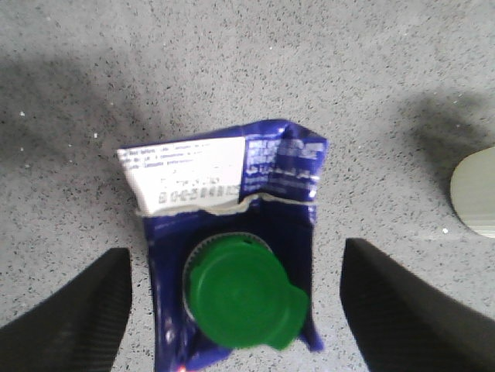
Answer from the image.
<question>How much jaw opening does the green cap require?</question>
<answer>40 millimetres</answer>
